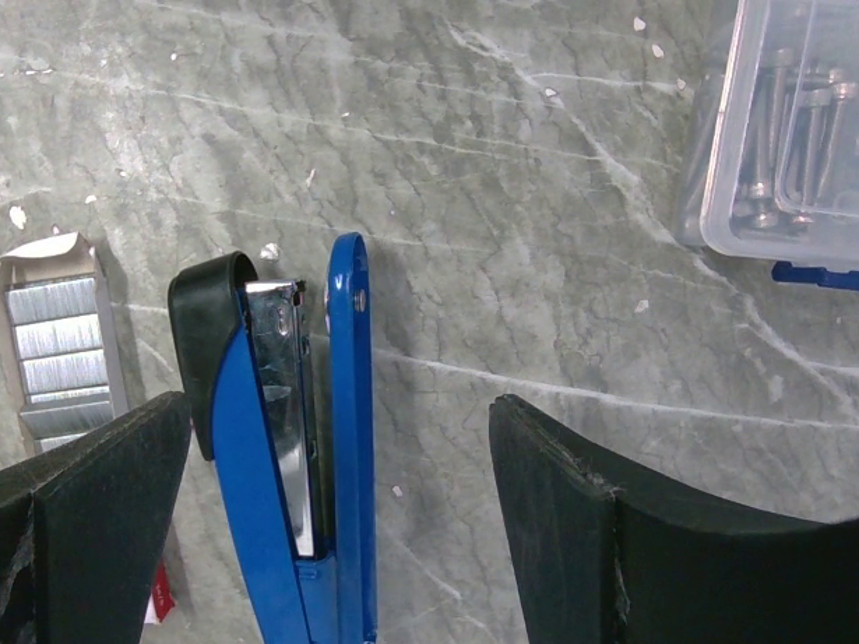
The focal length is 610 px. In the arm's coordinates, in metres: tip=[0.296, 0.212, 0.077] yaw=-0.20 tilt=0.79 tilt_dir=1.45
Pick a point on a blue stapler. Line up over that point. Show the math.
Blue stapler: at (268, 419)
Going straight down, the gripper lands at: (351, 385)
Gap right in the picture ≈ -0.028 m
Gap up in the picture ≈ -0.014 m
Picture right, in the arm's axes = (cos(yaw), sin(yaw)) = (cos(-0.20), sin(-0.20)) = (0.980, -0.199)
Picture up, in the arm's axes = (-sin(yaw), cos(yaw)) = (0.199, 0.980)
Move = gap right * picture right + gap up * picture up = -0.028 * (0.980, -0.199) + (-0.014) * (0.199, 0.980) = (-0.030, -0.008) m
Target = tip + move = (0.296, 0.212) + (-0.030, -0.008) = (0.266, 0.204) m
Distance to move = sqrt((-0.030)^2 + (-0.008)^2) = 0.031 m
Already lined up (within 0.02 m)? 0.031 >= 0.02, so no
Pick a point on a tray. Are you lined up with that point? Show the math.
Tray: at (59, 349)
Going straight down, the gripper lands at: (351, 385)
Gap right in the picture ≈ -0.107 m
Gap up in the picture ≈ 0.006 m
Picture right, in the arm's axes = (cos(yaw), sin(yaw)) = (cos(-0.20), sin(-0.20)) = (0.980, -0.199)
Picture up, in the arm's axes = (-sin(yaw), cos(yaw)) = (0.199, 0.980)
Move = gap right * picture right + gap up * picture up = -0.107 * (0.980, -0.199) + 0.006 * (0.199, 0.980) = (-0.104, 0.027) m
Target = tip + move = (0.296, 0.212) + (-0.104, 0.027) = (0.192, 0.239) m
Distance to move = sqrt((-0.104)^2 + 0.027^2) = 0.107 m
Lined up (within 0.02 m)? 0.107 >= 0.02, so no
